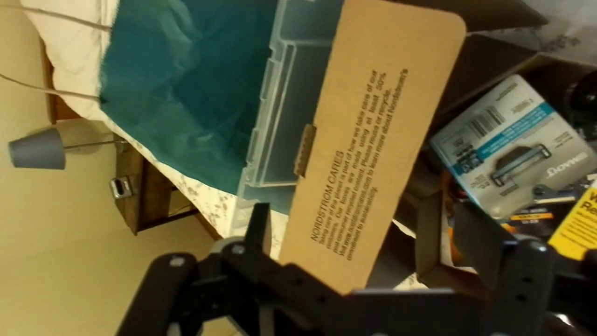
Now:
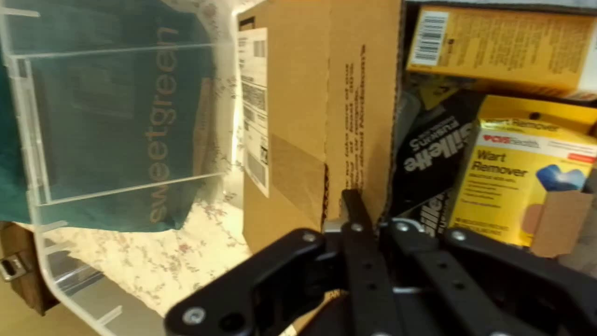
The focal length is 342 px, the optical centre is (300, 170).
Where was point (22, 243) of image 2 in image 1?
[134, 169]
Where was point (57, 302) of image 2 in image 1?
[148, 227]
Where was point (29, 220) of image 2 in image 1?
[219, 190]
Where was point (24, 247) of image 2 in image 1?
[135, 172]
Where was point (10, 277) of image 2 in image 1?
[119, 196]
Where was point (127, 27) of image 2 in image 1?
hidden
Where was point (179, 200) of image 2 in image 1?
hidden
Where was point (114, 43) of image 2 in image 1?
hidden
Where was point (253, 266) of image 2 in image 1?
on the gripper
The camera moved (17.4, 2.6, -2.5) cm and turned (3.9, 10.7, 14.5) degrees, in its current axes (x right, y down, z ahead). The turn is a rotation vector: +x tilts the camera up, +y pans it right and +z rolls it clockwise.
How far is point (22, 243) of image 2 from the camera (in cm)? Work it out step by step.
In image 1: (134, 169)
Lens distortion: small
Corrected for the turn = (134, 169) rotated by (-3.9, -10.7, -14.5) degrees = (54, 249)
Disparity in x = 54 - 22 = 32 px
Pixels from centre = 54 - 300 = -246 px
Depth = (focal length * move right - pixels from centre * move ahead) / disparity = (342 * 17.4 - (-246) * (-2.5)) / 32 = (5950.8 - 615) / 32 = 5335.8 / 32 = 166.7 cm
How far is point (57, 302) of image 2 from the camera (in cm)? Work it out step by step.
In image 1: (148, 227)
Lens distortion: small
Corrected for the turn = (148, 227) rotated by (-3.9, -10.7, -14.5) degrees = (86, 308)
Disparity in x = 86 - 57 = 29 px
Pixels from centre = 86 - 300 = -214 px
Depth = (focal length * move right - pixels from centre * move ahead) / disparity = (342 * 17.4 - (-214) * (-2.5)) / 29 = (5950.8 - 535) / 29 = 5415.8 / 29 = 186.8 cm
